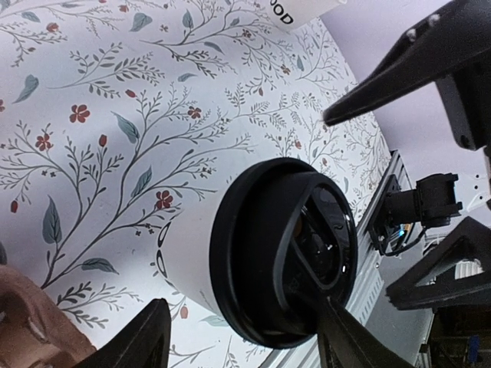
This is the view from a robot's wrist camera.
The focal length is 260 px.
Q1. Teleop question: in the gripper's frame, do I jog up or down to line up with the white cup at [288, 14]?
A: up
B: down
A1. A

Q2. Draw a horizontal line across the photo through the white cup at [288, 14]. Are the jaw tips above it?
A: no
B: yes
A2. A

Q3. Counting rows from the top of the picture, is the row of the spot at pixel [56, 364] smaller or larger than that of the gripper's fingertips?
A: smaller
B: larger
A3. B

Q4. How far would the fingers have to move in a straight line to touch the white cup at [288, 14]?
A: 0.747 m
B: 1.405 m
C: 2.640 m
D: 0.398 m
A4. D

